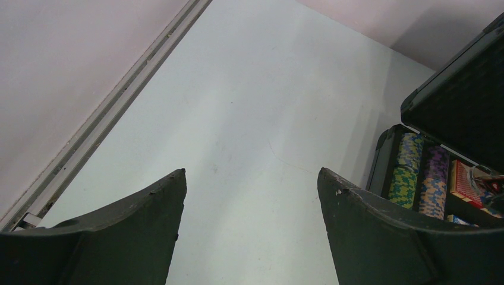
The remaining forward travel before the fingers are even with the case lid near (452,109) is 22.3 cm.
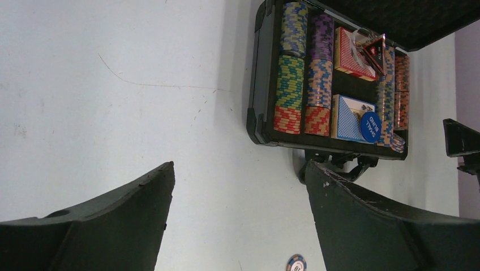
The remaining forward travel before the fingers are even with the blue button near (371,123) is 17.6 cm.
